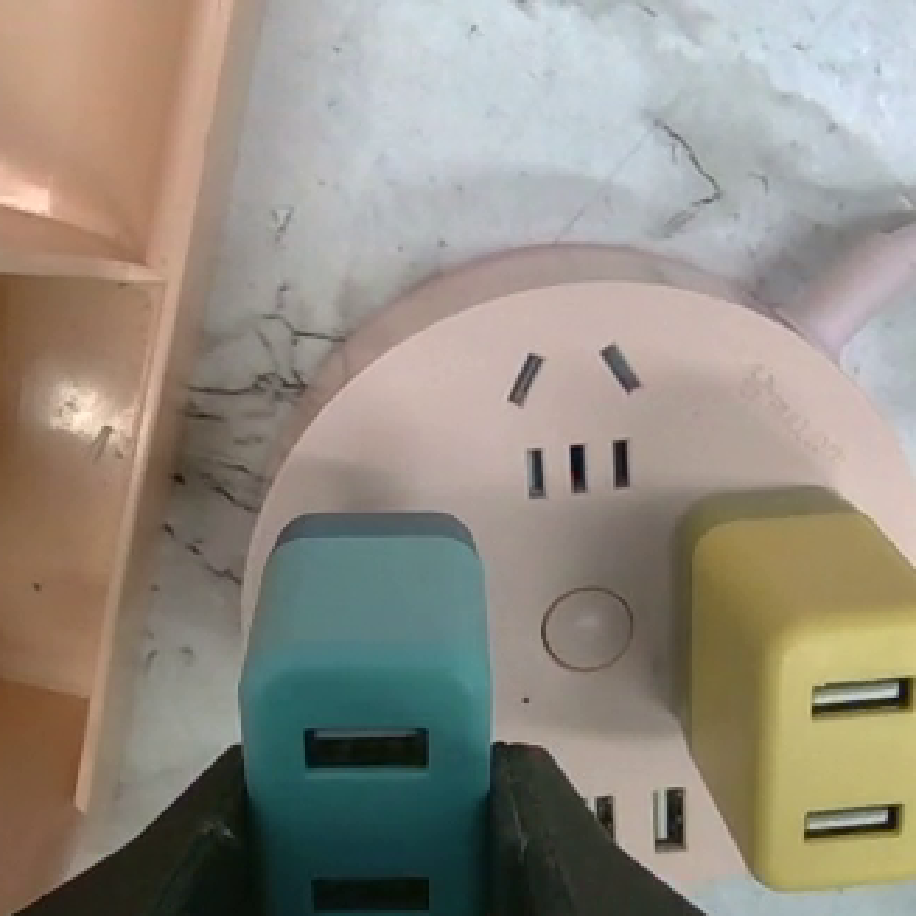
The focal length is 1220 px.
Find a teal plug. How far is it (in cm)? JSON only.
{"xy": [365, 676], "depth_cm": 12.1}
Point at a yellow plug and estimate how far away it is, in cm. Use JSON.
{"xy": [819, 648], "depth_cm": 14.0}
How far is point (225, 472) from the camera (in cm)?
20.7
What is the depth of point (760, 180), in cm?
19.0
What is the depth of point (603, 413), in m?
0.174
